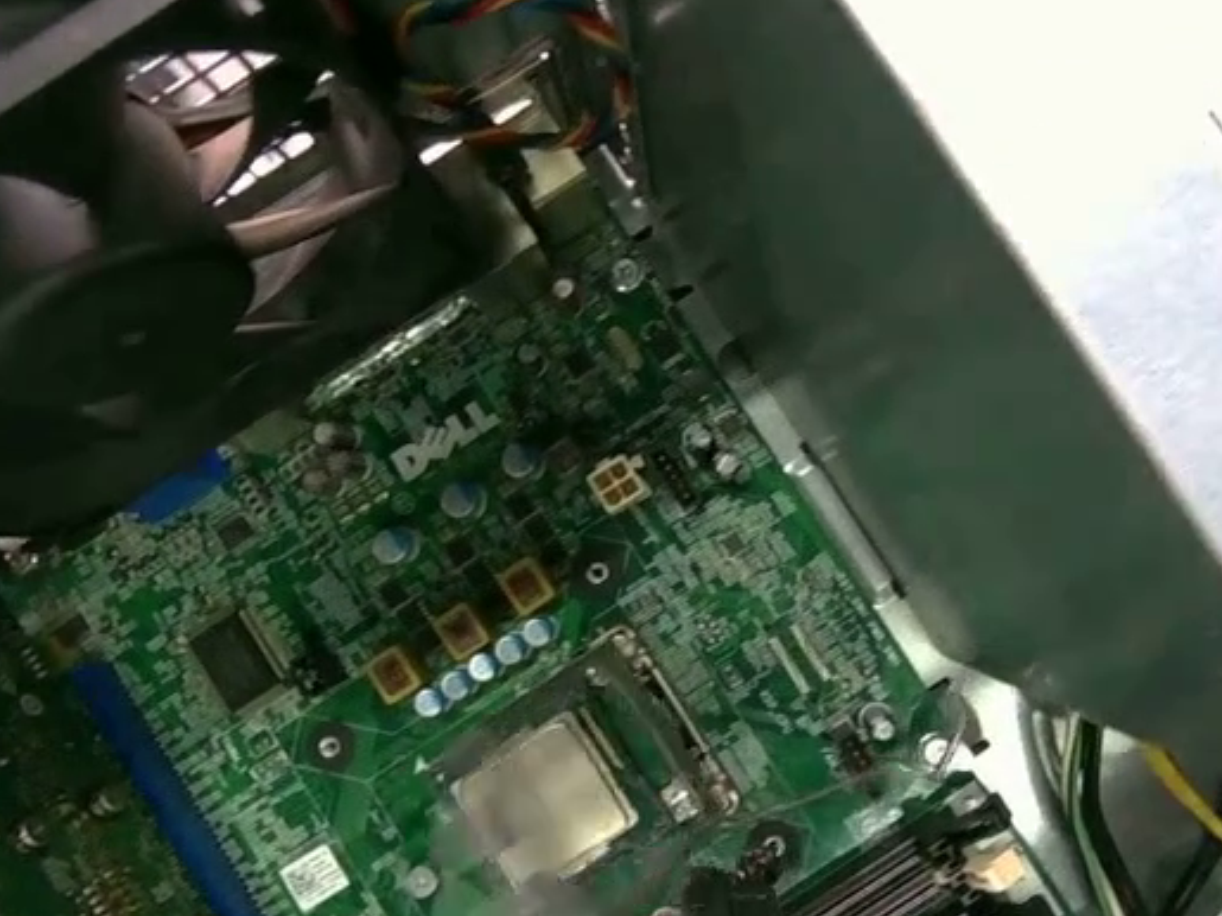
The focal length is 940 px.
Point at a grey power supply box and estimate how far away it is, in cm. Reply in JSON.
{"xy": [1147, 293], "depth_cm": 7.9}
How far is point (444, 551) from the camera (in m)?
0.22
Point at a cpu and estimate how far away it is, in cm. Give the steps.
Location: (542, 798)
Edge pixels: (506, 745), (586, 865)
Apparent span = sqrt((586 - 506)^2 + (865 - 745)^2) = 144 px
Real span: about 3.3 cm
Depth = focal length * real span / apparent span = 940 * 3.3 / 144 = 21.5 cm
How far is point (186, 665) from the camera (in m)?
0.22
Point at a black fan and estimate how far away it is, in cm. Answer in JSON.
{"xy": [79, 247], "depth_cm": 11.0}
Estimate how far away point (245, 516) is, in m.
0.22
